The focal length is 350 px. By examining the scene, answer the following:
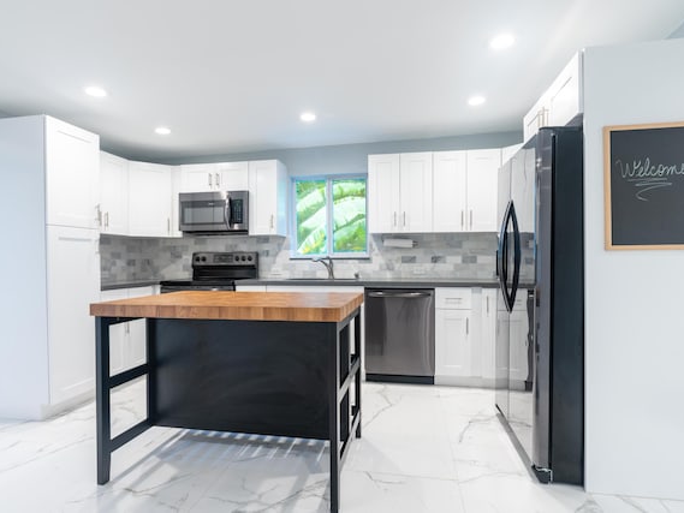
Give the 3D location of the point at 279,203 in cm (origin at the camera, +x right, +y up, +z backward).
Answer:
(-71, 60, -394)

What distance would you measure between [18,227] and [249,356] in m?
2.08

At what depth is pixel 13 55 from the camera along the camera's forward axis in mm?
2147

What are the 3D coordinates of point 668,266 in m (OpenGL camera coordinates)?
(1.54, -0.05, -1.63)

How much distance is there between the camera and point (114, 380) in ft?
5.95

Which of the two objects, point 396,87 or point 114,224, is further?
point 114,224

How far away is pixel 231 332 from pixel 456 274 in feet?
8.52

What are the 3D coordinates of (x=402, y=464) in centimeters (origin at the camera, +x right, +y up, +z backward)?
(34, -118, -198)

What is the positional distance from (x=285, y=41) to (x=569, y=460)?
9.03ft

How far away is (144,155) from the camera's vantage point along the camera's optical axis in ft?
14.2

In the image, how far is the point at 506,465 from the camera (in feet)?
6.43

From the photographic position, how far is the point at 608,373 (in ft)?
5.52

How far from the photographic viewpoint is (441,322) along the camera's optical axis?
3.19 metres

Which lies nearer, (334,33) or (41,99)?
(334,33)

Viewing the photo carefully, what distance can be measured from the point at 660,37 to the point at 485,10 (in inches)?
48.6

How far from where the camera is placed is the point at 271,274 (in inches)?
167

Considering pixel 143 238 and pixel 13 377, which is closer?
pixel 13 377

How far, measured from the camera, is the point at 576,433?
173cm

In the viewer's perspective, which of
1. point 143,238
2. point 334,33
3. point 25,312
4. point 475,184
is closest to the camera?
point 334,33

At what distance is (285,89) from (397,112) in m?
1.02

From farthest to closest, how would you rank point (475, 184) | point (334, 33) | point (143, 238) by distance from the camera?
point (143, 238) → point (475, 184) → point (334, 33)

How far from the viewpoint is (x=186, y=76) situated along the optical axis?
244 cm

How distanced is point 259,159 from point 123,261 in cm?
203
